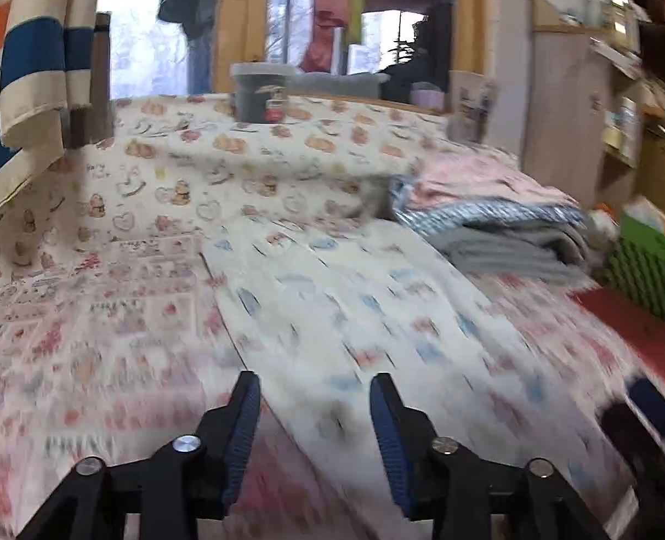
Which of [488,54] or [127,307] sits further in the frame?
[488,54]

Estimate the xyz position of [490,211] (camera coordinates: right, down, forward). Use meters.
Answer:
(0.217, -0.083, 0.422)

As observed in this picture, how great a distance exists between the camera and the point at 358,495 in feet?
0.471

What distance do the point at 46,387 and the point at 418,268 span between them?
376 millimetres

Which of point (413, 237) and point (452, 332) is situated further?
point (413, 237)

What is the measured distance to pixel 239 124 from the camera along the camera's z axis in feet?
1.510

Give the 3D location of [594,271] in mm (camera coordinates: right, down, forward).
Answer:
(506, -8, 505)

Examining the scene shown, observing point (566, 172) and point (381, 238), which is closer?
point (381, 238)

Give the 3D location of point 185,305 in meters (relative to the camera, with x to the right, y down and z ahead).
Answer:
(-0.134, 0.031, 0.286)

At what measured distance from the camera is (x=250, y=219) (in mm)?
394

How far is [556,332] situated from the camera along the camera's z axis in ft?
0.971

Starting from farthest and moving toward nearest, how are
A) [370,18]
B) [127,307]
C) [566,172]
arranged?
1. [370,18]
2. [566,172]
3. [127,307]

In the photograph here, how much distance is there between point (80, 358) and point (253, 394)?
201 mm

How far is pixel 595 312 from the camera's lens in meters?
0.347

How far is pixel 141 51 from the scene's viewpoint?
826mm

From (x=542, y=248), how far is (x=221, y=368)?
0.476 metres

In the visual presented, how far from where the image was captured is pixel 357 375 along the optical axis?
0.706 ft

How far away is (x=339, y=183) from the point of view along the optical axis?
0.516 metres

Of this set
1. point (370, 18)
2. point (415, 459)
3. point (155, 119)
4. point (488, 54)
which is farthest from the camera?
point (370, 18)

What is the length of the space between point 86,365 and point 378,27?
1888mm

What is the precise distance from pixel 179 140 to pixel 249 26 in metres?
0.299

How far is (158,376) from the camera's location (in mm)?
203

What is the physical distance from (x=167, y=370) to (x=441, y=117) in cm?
72.9
